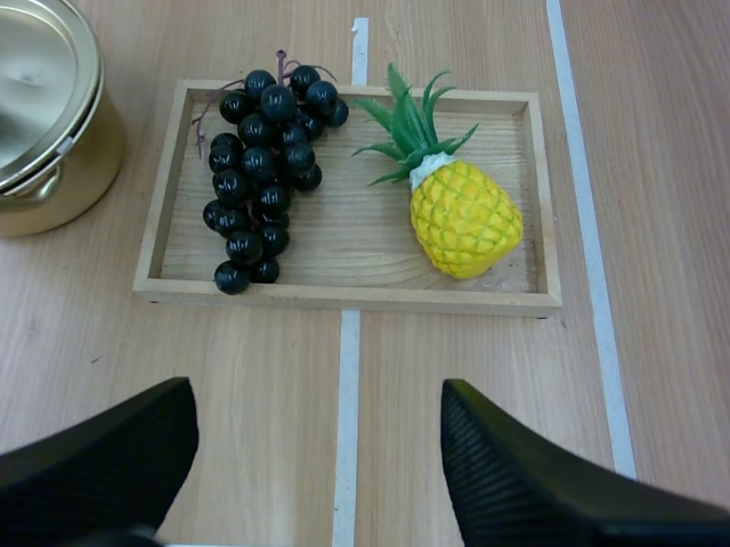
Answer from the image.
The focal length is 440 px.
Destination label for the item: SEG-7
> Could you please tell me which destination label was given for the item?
The label is SEG-7.
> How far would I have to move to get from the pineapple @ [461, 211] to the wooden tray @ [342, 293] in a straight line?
About 8.6 cm.
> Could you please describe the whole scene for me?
A rectangular tray holding dark grapes and a toy-like pineapple sits on a wood-grain surface marked with pale strips. Part of a gold-coloured pot with a lid is visible at the upper left. Two dark, ridged gripper fingers reach in from the bottom of the view.
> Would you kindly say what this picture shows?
It shows a bunch of dark grapes and a small yellow pineapple in a shallow tray on a table, with a pot nearby and two black gripper fingers in front.
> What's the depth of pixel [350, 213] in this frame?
About 30.3 cm.
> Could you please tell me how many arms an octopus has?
An octopus has eight arms.
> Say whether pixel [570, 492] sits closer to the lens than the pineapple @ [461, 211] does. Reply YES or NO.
YES.
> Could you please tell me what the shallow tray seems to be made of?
The shallow tray seems to be made of light-coloured wood.
